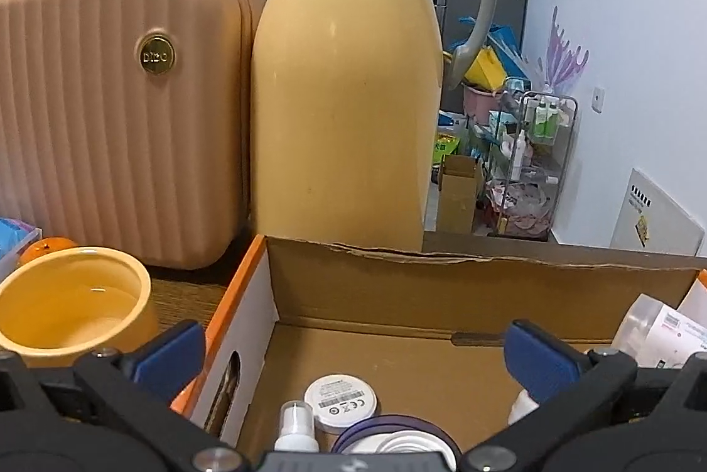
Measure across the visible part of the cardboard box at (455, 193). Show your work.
True size: about 16.8 cm
Edge pixels: (440, 192), (477, 195)
Size in the image = sqrt((477 - 440)^2 + (195 - 192)^2) = 37 px
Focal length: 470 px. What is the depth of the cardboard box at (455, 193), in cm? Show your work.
Depth = focal length * true size / size in the image = 470 * 16.8 / 37 = 213.4 cm
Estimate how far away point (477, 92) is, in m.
2.441
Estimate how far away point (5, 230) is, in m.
0.281
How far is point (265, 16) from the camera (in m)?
0.291
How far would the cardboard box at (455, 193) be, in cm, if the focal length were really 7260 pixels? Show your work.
Depth = focal length * true size / size in the image = 7260 * 16.8 / 37 = 3296.4 cm
